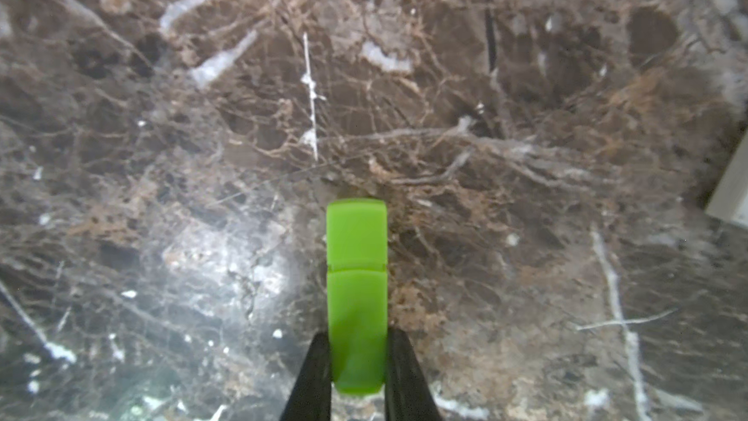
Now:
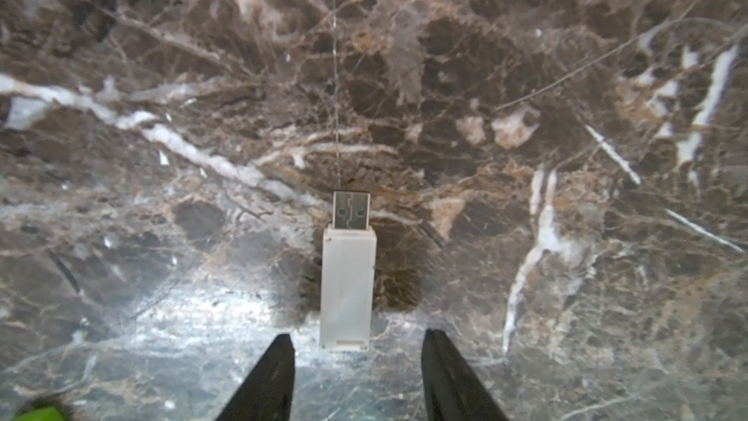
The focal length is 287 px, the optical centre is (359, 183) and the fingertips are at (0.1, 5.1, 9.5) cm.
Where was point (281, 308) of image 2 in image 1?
[679, 166]
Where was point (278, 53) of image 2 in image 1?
out of view
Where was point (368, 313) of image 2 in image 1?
out of view
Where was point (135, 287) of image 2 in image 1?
[549, 87]
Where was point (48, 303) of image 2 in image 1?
[455, 72]
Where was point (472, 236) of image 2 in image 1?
out of view
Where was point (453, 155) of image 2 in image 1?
out of view
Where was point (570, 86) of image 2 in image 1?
out of view
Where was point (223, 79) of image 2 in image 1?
out of view
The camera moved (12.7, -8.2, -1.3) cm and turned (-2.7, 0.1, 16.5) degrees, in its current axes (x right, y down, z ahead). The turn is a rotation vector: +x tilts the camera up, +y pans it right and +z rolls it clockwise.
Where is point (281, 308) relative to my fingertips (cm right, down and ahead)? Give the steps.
Match in image 1: (679, 166)
Lens distortion: small
With the camera's turn undone = (679, 166) rotated by (2.7, -0.1, -16.5) degrees = (661, 61)
Disparity in x = 661 − 281 = 380 px
Pixels from centre = 661 − 359 = 302 px
Depth = (focal length × move right − pixels from centre × move ahead) / disparity = (287 × 12.7 − 302 × (-1.3)) / 380 = (3644.9 − (-392.6)) / 380 = 4037.5 / 380 = 10.6 cm
Right of the camera ≈ -2.9 cm
Down from the camera ≈ 4.3 cm
From the fingertips = (right, down, depth) − fingertips = (-2.9, 4.3, 10.6) − (0.1, 5.1, 9.5) = (-3.0, -0.8, 1.1) cm
Would the fingertips close on that exact spot? maybe
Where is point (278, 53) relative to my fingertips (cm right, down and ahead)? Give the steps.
Match in image 1: out of view, so can't triangulate
Estimated depth ≈ 8.9 cm
Right of the camera ≈ -2.5 cm
Down from the camera ≈ -3.8 cm
From the fingertips = (right, down, depth) − fingertips = (-2.5, -3.8, 8.9) − (0.1, 5.1, 9.5) = (-2.6, -8.9, -0.6) cm
Would the fingertips close on that exact spot? no
